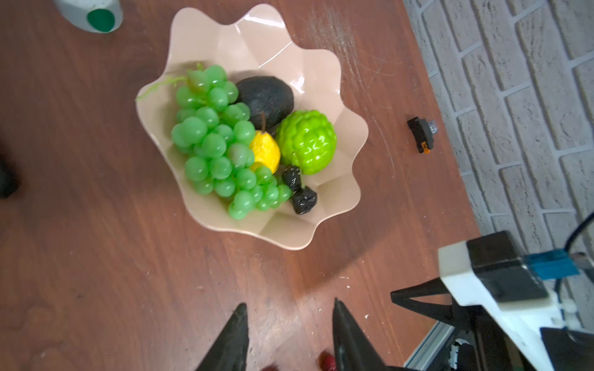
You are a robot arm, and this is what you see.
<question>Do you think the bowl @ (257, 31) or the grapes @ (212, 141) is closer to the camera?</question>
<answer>the grapes</answer>
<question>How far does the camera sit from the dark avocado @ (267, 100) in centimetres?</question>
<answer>roughly 23.1 cm</answer>
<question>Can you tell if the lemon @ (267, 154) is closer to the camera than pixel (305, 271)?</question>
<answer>yes</answer>
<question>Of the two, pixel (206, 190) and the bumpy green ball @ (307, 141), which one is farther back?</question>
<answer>the bumpy green ball @ (307, 141)</answer>
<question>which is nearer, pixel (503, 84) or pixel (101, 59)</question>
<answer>pixel (101, 59)</answer>
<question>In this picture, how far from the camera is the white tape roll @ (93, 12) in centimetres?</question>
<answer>roughly 20.3 cm</answer>
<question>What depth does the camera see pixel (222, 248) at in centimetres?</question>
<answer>roughly 24.5 cm</answer>
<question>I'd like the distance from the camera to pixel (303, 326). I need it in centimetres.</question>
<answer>roughly 27.6 cm</answer>
